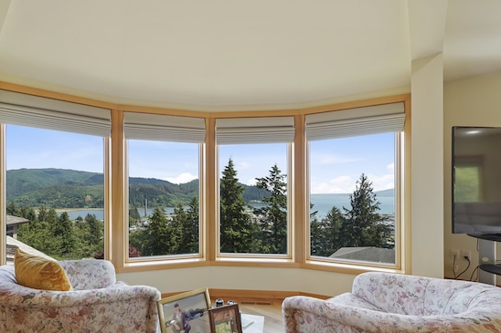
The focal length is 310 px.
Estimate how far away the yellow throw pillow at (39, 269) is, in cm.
187.3
